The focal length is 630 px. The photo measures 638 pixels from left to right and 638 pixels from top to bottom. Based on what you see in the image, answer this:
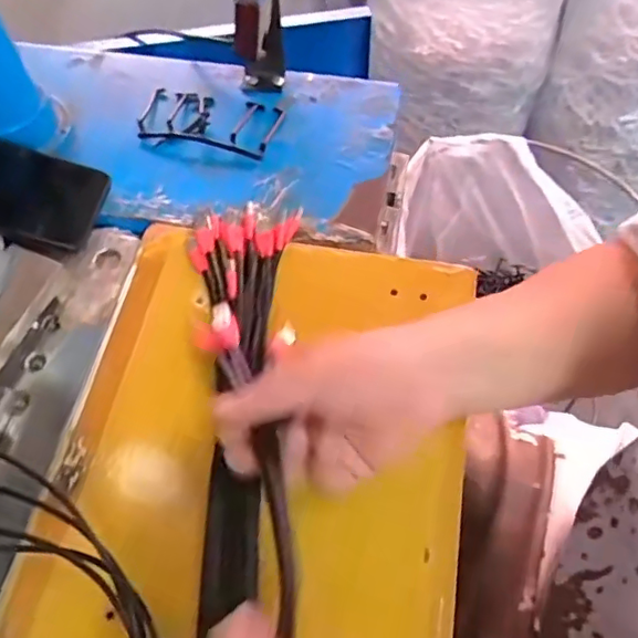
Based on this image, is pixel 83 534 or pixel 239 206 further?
pixel 239 206

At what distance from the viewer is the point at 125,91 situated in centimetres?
56.5

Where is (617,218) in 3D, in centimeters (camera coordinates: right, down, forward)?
(56.7, -19.5, 119.0)

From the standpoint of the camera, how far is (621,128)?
1059 mm

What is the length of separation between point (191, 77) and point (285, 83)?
0.09 meters

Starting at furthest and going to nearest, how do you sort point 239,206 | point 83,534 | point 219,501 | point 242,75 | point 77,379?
point 242,75 > point 239,206 > point 77,379 > point 219,501 > point 83,534

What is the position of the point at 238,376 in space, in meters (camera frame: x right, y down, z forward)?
(-0.052, 0.035, 0.402)

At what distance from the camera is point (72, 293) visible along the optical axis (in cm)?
46.9

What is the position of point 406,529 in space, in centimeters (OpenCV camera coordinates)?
(5.3, 12.7, 39.3)

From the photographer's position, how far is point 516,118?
1158 mm

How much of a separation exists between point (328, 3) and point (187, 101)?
935 mm

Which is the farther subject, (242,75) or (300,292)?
(242,75)

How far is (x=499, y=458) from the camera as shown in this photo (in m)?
0.58

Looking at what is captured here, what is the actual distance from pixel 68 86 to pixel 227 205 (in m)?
0.21

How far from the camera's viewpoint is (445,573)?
0.38 metres

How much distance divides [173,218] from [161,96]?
0.454ft

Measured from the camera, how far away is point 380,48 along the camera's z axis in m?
1.12

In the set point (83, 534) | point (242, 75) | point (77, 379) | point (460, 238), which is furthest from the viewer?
point (460, 238)

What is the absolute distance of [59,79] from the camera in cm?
57.0

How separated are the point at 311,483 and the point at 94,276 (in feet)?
0.76

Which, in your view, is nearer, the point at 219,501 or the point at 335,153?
the point at 219,501

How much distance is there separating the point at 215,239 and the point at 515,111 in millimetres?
851

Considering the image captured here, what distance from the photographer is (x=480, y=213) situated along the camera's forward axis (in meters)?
0.96
